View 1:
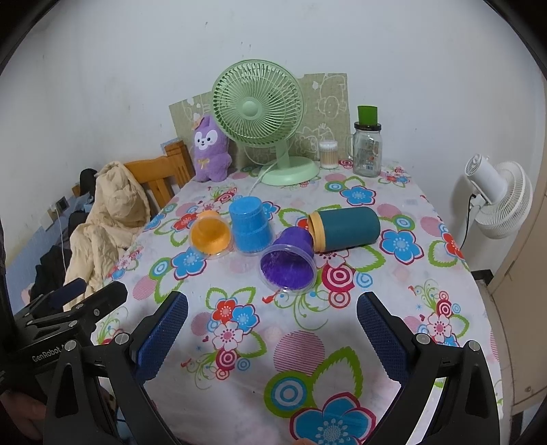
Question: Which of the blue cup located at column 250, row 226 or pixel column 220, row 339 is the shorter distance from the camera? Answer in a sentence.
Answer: Measured from the camera, the closer of the blue cup located at column 250, row 226 and pixel column 220, row 339 is pixel column 220, row 339.

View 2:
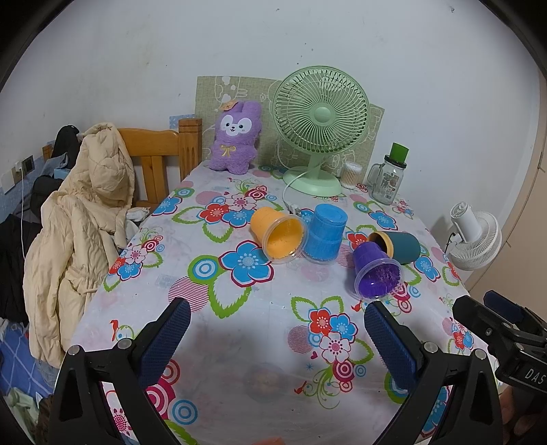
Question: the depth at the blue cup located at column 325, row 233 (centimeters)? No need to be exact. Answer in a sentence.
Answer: The blue cup located at column 325, row 233 sits 31 centimeters from the camera.

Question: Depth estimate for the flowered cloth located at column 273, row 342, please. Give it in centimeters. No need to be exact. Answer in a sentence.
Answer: By my estimate, the flowered cloth located at column 273, row 342 is 23 centimeters from the camera.

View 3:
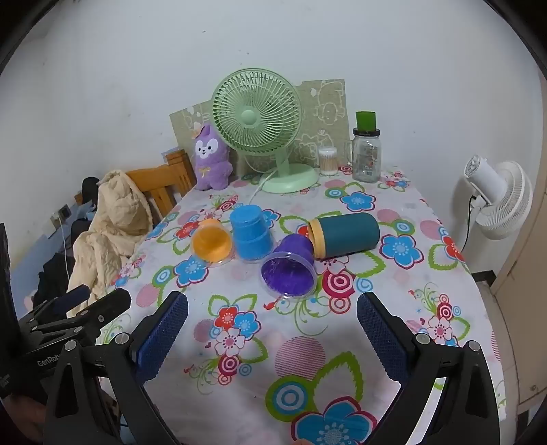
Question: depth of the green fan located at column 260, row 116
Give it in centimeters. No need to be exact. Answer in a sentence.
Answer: The green fan located at column 260, row 116 appears at a camera distance of 40 centimeters.

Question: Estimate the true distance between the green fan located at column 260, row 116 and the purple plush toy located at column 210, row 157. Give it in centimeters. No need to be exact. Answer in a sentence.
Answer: The green fan located at column 260, row 116 and the purple plush toy located at column 210, row 157 sit about 26 centimeters from each other.

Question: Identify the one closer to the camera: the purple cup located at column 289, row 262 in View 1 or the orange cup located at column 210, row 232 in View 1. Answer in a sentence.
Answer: Of the purple cup located at column 289, row 262 in View 1 and the orange cup located at column 210, row 232 in View 1, the one in front from the camera's view is the purple cup.

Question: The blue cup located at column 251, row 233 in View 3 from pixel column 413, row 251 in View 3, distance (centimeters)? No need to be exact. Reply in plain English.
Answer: Straight-line distance, the blue cup located at column 251, row 233 in View 3 to pixel column 413, row 251 in View 3: 27 centimeters.

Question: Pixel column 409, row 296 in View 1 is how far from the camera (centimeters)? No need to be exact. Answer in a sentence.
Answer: By my estimate, pixel column 409, row 296 in View 1 is 23 centimeters from the camera.

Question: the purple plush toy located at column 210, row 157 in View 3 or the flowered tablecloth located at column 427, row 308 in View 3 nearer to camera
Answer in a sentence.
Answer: When the purple plush toy located at column 210, row 157 in View 3 and the flowered tablecloth located at column 427, row 308 in View 3 are compared by distance to the camera, the closer is the flowered tablecloth.

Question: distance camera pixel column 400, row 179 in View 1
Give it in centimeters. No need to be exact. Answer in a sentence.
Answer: Pixel column 400, row 179 in View 1 has a depth from the camera of 48 centimeters.

